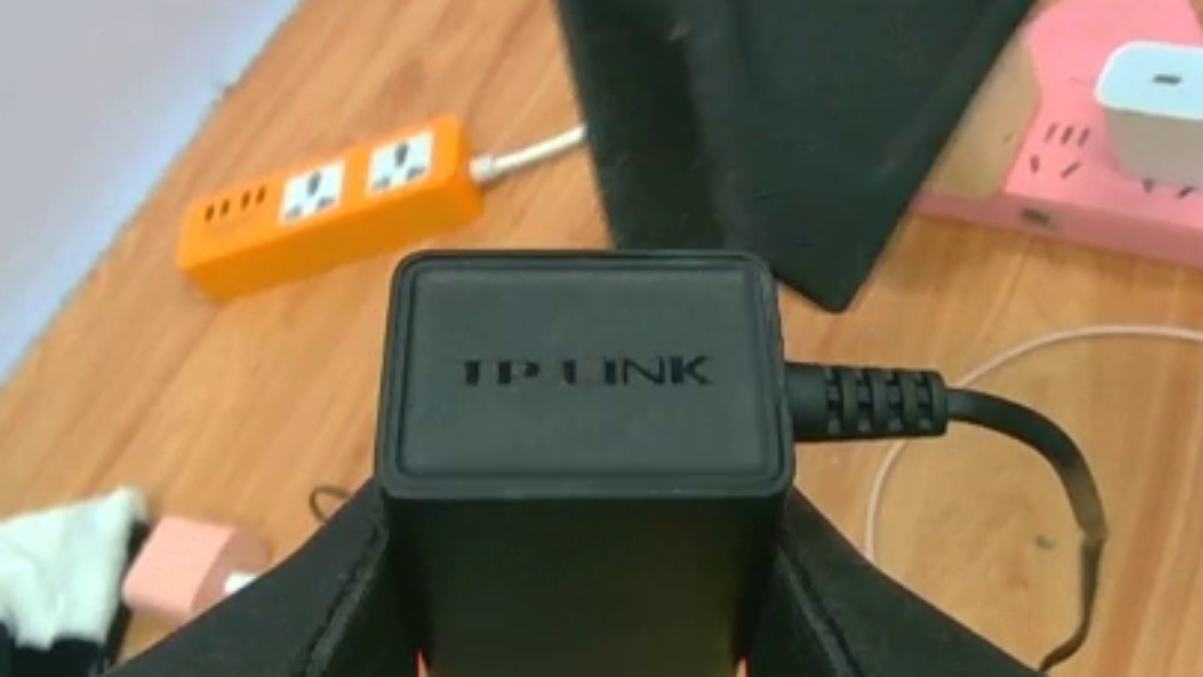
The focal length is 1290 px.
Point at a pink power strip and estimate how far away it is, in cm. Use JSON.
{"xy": [1070, 197], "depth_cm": 45.9}
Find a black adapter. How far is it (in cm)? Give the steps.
Pixel: (580, 426)
Endpoints: (375, 475), (791, 475)
Size in the image = 791 - 375 = 416 px
Physical size: about 3.2 cm
Depth = focal length * physical size / size in the image = 1290 * 3.2 / 416 = 9.9 cm
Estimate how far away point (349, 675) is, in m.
0.085
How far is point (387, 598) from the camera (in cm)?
10.6
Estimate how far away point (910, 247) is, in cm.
51.3
